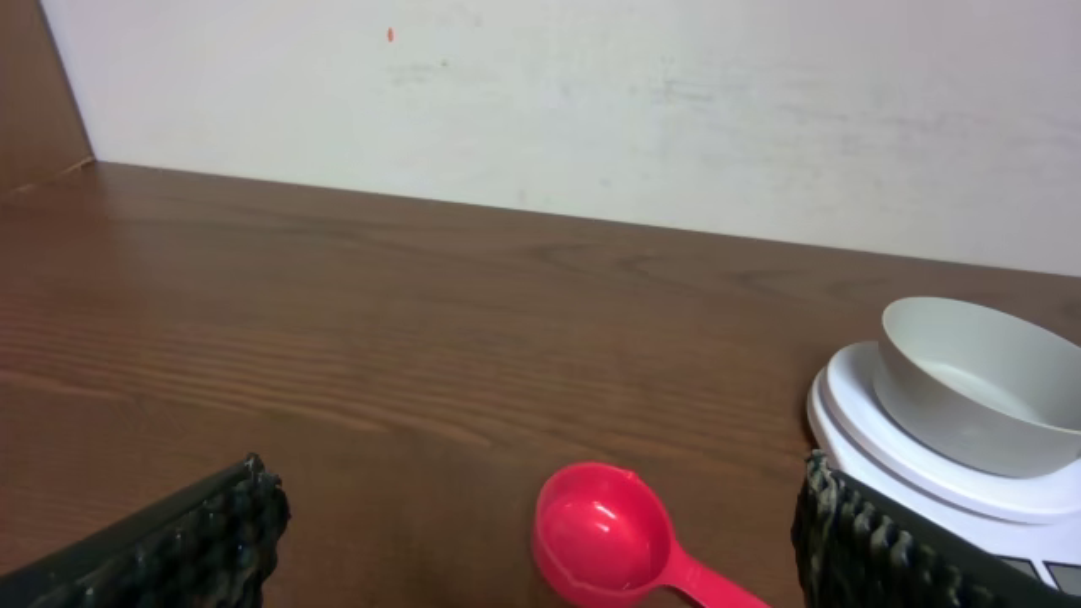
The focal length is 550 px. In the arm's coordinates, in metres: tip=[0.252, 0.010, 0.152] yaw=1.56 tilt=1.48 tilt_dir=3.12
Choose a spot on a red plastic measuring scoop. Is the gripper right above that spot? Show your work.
Red plastic measuring scoop: pixel (610, 554)
Where the gripper would land: below the picture
Gap right in the picture ≈ 0.047 m
Gap up in the picture ≈ 0.099 m
Picture right, in the arm's axes = (cos(yaw), sin(yaw)) = (cos(1.56), sin(1.56)) = (0.011, 1.000)
Picture up, in the arm's axes = (-sin(yaw), cos(yaw)) = (-1.000, 0.011)
Move = gap right × picture right + gap up × picture up = 0.047 × (0.011, 1.000) + 0.099 × (-1.000, 0.011) = (-0.098, 0.048) m
Target = tip + move = (0.252, 0.010) + (-0.098, 0.048) = (0.154, 0.058) m
Distance to move = √((-0.098)² + 0.048²) = 0.109 m
Lined up (within 0.02 m)? 0.109 ≥ 0.02, so no
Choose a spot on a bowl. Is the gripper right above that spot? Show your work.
Bowl: pixel (977, 374)
Where the gripper would land: below the picture
Gap right in the picture ≈ 0.286 m
Gap up in the picture ≈ 0.207 m
Picture right, in the arm's axes = (cos(yaw), sin(yaw)) = (cos(1.56), sin(1.56)) = (0.011, 1.000)
Picture up, in the arm's axes = (-sin(yaw), cos(yaw)) = (-1.000, 0.011)
Move = gap right × picture right + gap up × picture up = 0.286 × (0.011, 1.000) + 0.207 × (-1.000, 0.011) = (-0.204, 0.288) m
Target = tip + move = (0.252, 0.010) + (-0.204, 0.288) = (0.048, 0.298) m
Distance to move = √((-0.204)² + 0.288²) = 0.353 m
Lined up (within 0.02 m)? 0.353 ≥ 0.02, so no
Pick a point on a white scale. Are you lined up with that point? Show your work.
White scale: pixel (1015, 515)
Where the gripper would land: below the picture
Gap right in the picture ≈ 0.251 m
Gap up in the picture ≈ 0.115 m
Picture right, in the arm's axes = (cos(yaw), sin(yaw)) = (cos(1.56), sin(1.56)) = (0.011, 1.000)
Picture up, in the arm's axes = (-sin(yaw), cos(yaw)) = (-1.000, 0.011)
Move = gap right × picture right + gap up × picture up = 0.251 × (0.011, 1.000) + 0.115 × (-1.000, 0.011) = (-0.112, 0.252) m
Target = tip + move = (0.252, 0.010) + (-0.112, 0.252) = (0.140, 0.262) m
Distance to move = √((-0.112)² + 0.252²) = 0.276 m
Lined up (within 0.02 m)? 0.276 ≥ 0.02, so no
